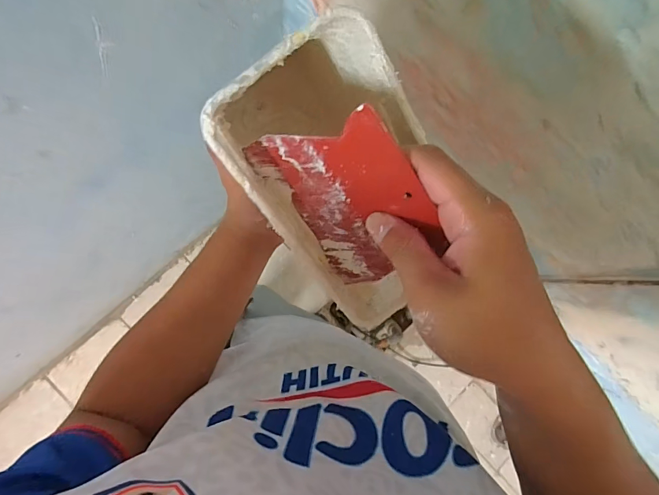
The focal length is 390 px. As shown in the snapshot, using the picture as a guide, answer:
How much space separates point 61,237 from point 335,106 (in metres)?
0.698

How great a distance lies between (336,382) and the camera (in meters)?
0.332

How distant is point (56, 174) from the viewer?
62.3 cm

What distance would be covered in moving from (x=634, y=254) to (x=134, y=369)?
1.818ft

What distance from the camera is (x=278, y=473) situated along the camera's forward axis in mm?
223

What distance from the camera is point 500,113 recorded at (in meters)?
0.472

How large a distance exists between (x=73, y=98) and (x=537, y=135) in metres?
0.603

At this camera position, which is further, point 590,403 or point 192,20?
point 192,20

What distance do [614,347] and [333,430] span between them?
0.568 m

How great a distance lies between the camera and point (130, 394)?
33.8 cm

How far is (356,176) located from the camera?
21.5 centimetres

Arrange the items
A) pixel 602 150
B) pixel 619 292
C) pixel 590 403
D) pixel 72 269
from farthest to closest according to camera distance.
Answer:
pixel 72 269, pixel 619 292, pixel 602 150, pixel 590 403

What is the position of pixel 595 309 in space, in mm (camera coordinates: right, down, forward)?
(416, 97, 604)

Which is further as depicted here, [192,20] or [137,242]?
[137,242]

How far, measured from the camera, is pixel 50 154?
57.1cm

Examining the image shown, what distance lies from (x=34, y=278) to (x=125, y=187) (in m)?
0.266

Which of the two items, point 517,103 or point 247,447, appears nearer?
point 247,447

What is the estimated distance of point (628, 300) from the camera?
53.2cm

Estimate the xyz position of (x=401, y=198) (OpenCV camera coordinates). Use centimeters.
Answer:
(4.0, -2.7, 21.3)

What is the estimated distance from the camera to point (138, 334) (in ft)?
1.161

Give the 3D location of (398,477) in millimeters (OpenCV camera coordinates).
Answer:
(46, 153, 257)

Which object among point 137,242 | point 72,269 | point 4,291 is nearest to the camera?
point 4,291

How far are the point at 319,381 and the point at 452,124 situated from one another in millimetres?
408
